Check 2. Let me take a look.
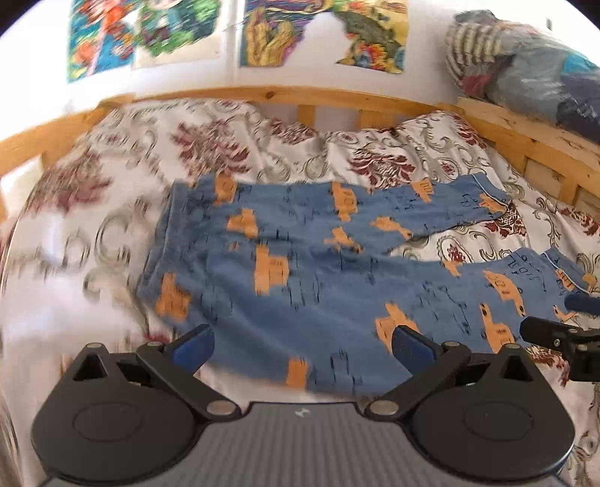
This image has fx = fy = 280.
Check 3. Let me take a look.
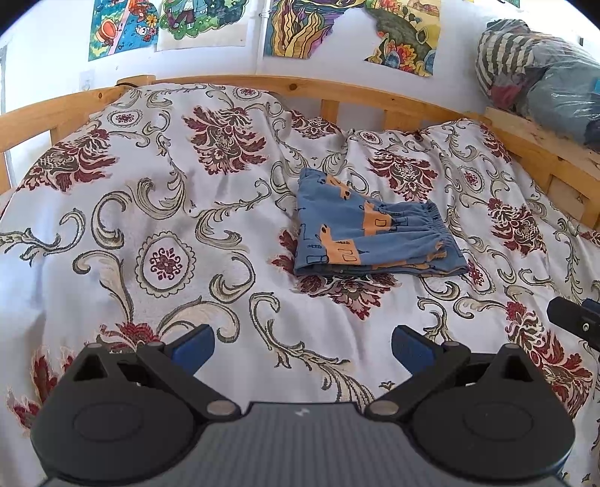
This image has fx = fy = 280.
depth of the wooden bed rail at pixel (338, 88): 65.2 cm
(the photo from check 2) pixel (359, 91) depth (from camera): 71.5 cm
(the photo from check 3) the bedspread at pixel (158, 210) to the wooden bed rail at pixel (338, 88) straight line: 61.0 cm
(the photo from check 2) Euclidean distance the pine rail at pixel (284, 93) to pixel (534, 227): 69.5 cm
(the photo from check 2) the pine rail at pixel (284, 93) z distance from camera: 67.3 cm
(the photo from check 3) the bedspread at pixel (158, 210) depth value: 28.3 cm
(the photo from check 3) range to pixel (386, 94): 67.0 cm
